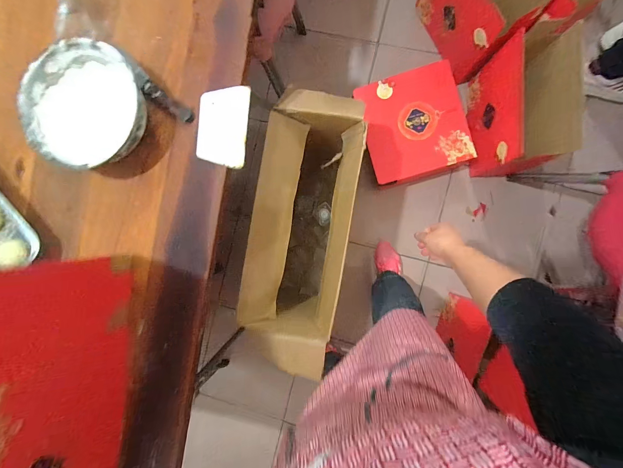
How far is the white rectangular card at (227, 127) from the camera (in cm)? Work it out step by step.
Endpoints: (238, 85), (230, 168)
True span ≈ 16.1 cm
Span in pixels = √((238 − 230)² + (168 − 85)²) = 83 px
Focal length ≈ 290 px
Distance = focal length × true span ÷ span in pixels = 290 × 16.1 ÷ 83 = 56.3 cm
